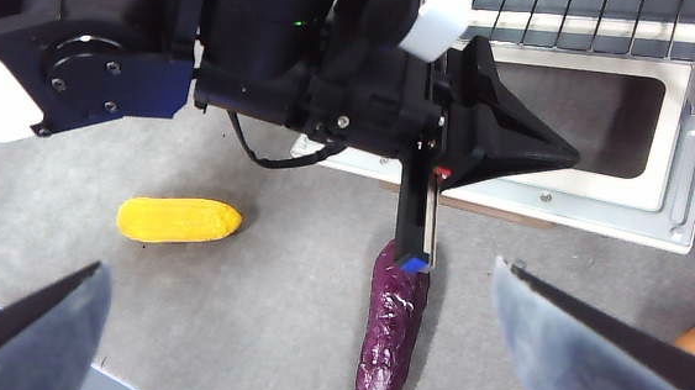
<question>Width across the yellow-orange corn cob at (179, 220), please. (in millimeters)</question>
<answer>About 40 millimeters</answer>
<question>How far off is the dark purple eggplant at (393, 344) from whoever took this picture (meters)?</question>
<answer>About 0.388 meters</answer>
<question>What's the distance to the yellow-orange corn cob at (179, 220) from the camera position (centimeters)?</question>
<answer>About 51.0 centimeters</answer>
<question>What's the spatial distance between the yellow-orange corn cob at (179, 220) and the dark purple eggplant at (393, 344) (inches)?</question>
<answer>About 9.0 inches</answer>
